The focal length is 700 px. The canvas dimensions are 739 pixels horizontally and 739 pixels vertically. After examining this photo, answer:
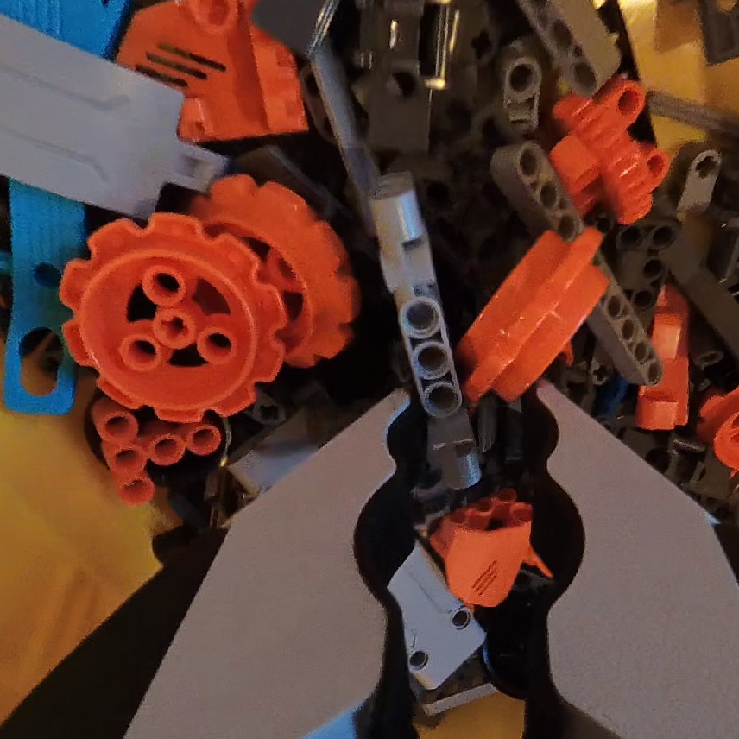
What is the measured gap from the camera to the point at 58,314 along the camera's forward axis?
147 millimetres

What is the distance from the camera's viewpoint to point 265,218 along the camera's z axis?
139 mm

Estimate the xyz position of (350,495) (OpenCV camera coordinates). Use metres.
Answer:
(-0.002, 0.019, 0.101)

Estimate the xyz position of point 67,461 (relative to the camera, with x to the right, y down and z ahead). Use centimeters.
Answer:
(-6.1, 2.1, 15.6)

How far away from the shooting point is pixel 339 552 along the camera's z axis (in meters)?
0.090

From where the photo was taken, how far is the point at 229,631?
0.080 metres

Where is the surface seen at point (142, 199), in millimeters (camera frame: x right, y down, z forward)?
(-40, -29, 141)

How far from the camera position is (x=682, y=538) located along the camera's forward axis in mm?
85

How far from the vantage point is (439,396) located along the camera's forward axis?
131mm

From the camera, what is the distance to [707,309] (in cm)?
16.4

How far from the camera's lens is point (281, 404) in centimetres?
15.9

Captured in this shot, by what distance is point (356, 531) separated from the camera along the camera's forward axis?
0.306 ft
